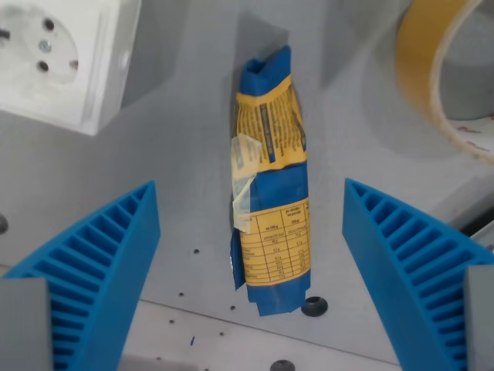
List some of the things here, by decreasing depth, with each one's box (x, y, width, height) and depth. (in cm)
blue and yellow wrapper: [231, 46, 79, 269], 26.4 cm
yellow tape roll: [395, 0, 99, 163], 20.7 cm
white power socket: [0, 0, 141, 135], 20.6 cm

